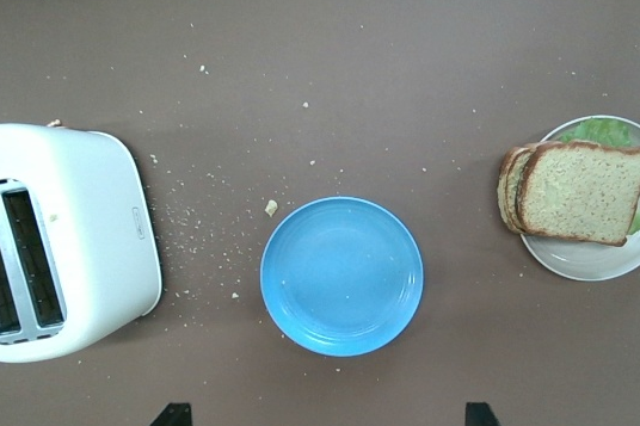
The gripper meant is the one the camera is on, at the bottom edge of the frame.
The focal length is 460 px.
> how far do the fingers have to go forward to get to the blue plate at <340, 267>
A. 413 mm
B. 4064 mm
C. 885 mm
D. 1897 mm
A. 413 mm
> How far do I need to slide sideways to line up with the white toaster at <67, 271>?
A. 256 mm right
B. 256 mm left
B. 256 mm left
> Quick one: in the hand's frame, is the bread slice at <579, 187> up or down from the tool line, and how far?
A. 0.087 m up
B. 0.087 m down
A. 0.087 m up
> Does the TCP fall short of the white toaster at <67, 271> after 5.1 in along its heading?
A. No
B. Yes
B. Yes
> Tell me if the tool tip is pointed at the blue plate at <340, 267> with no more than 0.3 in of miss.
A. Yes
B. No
B. No
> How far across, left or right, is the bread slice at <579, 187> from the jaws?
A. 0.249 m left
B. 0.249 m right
B. 0.249 m right
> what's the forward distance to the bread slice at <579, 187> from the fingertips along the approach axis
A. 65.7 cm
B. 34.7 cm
B. 34.7 cm
